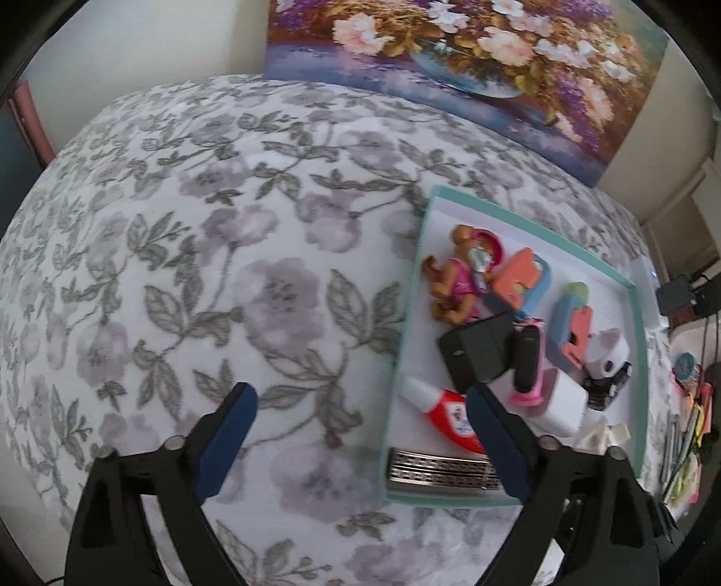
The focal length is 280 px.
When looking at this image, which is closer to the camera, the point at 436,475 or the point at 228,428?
the point at 228,428

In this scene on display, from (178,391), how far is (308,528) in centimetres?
12.7

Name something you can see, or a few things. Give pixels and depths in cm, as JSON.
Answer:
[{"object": "floral cloth", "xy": [203, 270], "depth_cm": 19.1}]

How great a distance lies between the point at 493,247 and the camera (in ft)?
0.609

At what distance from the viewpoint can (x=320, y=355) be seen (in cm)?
17.9

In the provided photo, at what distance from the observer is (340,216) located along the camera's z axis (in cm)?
22.3

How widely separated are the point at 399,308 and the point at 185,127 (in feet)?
1.231

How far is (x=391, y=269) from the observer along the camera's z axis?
0.209 metres

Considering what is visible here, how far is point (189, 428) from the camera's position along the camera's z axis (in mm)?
149

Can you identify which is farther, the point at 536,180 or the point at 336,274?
the point at 536,180

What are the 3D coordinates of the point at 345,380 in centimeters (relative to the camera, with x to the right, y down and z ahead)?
(-0.9, 4.6, 17.5)

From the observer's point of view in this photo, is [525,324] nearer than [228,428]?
No

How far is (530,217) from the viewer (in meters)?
0.258

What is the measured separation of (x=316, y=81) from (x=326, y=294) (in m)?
0.378

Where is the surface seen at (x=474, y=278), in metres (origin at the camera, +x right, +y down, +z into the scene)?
(0.080, -0.022, 0.180)

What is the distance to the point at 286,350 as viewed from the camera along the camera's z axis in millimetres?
178

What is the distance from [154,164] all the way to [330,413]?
342mm

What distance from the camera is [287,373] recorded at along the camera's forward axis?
17.3cm
